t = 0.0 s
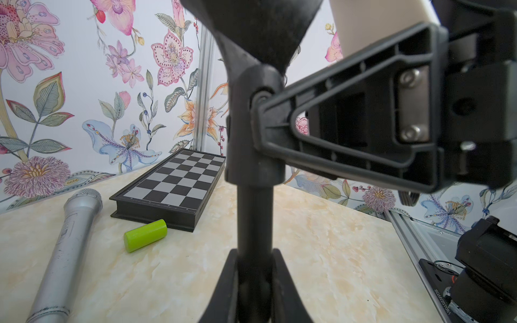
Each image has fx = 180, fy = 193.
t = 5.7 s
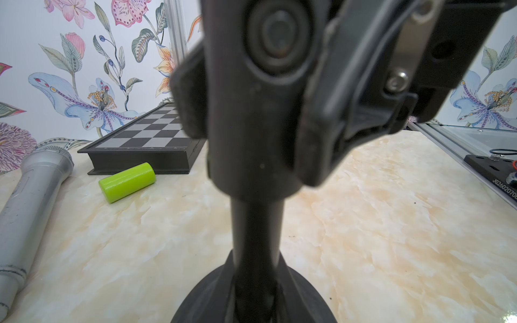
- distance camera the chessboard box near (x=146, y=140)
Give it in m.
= 0.305
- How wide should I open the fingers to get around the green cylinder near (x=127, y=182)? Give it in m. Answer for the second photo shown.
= 0.030
